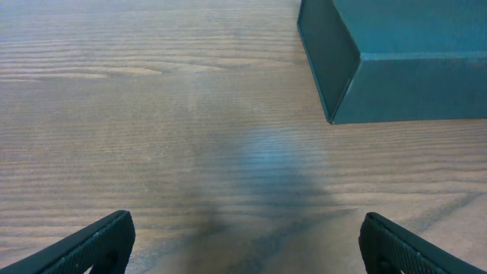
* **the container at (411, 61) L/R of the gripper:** right
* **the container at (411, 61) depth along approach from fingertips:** 124mm
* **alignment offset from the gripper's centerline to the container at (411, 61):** 128mm to the right, 42mm up
